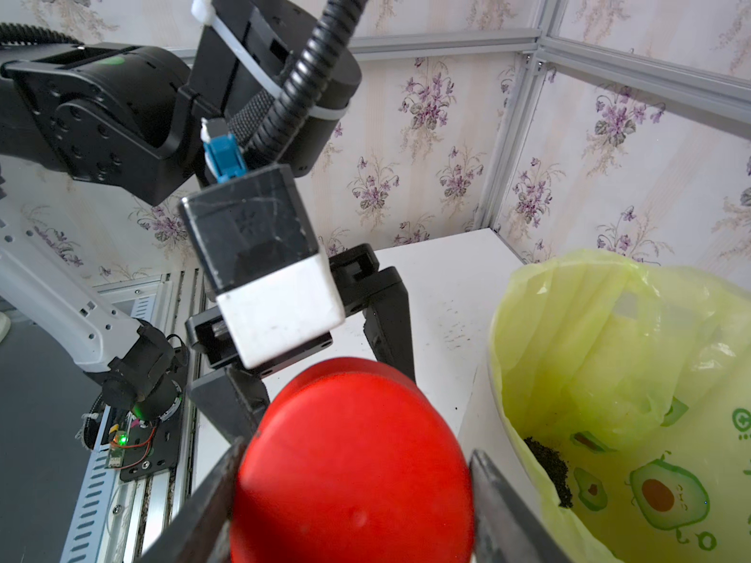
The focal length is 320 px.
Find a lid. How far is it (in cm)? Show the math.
Position in the image: (352, 462)
Edges: (240, 465), (466, 465)
Size in pixels = 466 - 240 = 226 px
True size ~ 5.9 cm
Depth = focal length * true size / size in pixels = 320 * 5.9 / 226 = 8.4 cm
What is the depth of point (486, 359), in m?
0.222
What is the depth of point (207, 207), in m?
0.092
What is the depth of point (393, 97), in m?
0.634
